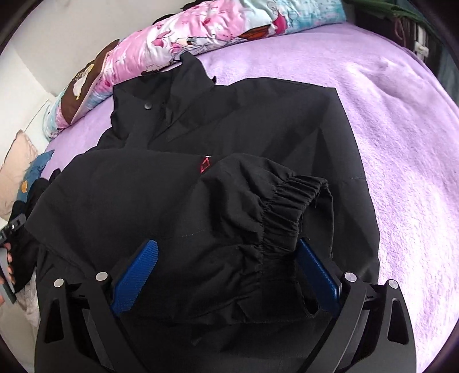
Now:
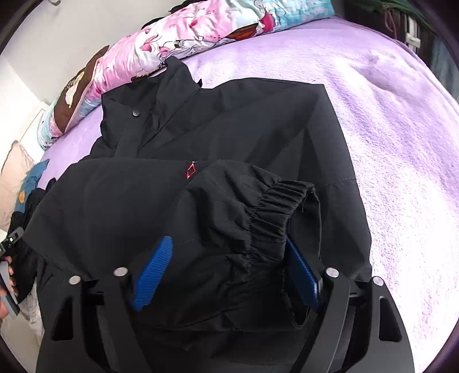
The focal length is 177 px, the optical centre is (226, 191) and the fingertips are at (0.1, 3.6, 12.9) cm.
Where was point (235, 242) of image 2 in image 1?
[247, 234]
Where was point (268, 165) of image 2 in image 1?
[282, 162]
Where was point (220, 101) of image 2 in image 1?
[235, 98]
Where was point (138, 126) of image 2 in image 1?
[150, 119]
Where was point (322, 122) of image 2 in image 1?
[334, 123]
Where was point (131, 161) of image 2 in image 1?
[142, 153]
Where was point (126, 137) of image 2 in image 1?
[137, 129]
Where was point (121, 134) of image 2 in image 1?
[133, 126]
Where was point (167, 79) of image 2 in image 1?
[182, 74]
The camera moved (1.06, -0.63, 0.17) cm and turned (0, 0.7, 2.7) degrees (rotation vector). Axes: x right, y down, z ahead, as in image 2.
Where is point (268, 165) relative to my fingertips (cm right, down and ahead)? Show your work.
Match in image 1: (282, 162)
Lens distortion: too large to triangulate
Depth by eye ~ 15.1 cm
Right of the camera = (x - centre x) * depth / focal length = (268 - 226) * 15.1 / 177 = 3.6 cm
Down from the camera = (y - centre y) * depth / focal length = (165 - 191) * 15.1 / 177 = -2.2 cm
Offset = (right, down, depth) - fingertips = (3.6, -2.2, 15.1) - (0.1, 3.6, 12.9) = (3.5, -5.8, 2.2) cm
Between the fingers? no
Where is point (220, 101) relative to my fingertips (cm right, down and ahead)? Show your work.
Match in image 1: (235, 98)
Lens distortion: too large to triangulate
Depth by eye ~ 19.4 cm
Right of the camera ~ -0.6 cm
Down from the camera ~ -10.9 cm
Offset = (right, down, depth) - fingertips = (-0.6, -10.9, 19.4) - (0.1, 3.6, 12.9) = (-0.7, -14.5, 6.5) cm
Between the fingers? no
